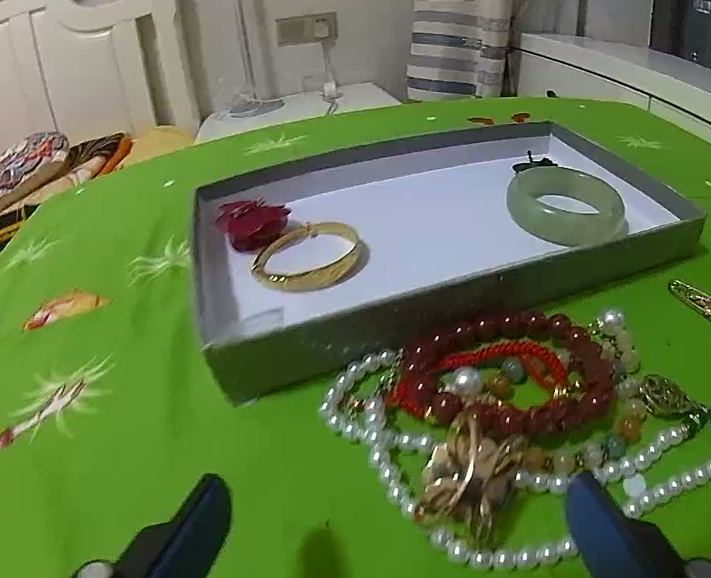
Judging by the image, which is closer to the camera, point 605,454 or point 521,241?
point 605,454

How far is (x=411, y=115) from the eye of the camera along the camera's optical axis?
48.6cm

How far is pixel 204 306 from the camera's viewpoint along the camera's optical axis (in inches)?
7.96

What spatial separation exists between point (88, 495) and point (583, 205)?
0.338m

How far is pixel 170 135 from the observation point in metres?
1.156

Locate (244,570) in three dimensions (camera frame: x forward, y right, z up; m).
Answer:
(0.130, -0.040, -0.093)

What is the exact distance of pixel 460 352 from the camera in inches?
7.68

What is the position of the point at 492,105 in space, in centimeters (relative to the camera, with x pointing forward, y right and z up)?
(50.6, 15.9, 22.6)

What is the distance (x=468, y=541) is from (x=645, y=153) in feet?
1.395

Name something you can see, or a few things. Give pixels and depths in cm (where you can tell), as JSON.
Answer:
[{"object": "nightstand", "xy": [297, 108], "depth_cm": 114.5}, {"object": "jade bangle", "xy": [565, 206]}, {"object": "gold bangle", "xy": [308, 256]}, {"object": "grey tray", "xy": [400, 312], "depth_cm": 18.7}]

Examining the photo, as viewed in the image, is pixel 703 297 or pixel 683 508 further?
pixel 703 297

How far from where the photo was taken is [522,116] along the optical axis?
0.465 metres

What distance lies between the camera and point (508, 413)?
15.0 cm

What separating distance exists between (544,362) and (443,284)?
54 mm

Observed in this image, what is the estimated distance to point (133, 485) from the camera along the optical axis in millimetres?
160

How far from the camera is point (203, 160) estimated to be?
1.460 feet

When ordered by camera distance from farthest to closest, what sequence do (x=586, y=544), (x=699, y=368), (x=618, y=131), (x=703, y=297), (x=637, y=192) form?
1. (x=618, y=131)
2. (x=637, y=192)
3. (x=703, y=297)
4. (x=699, y=368)
5. (x=586, y=544)

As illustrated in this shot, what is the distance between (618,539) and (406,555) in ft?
0.262
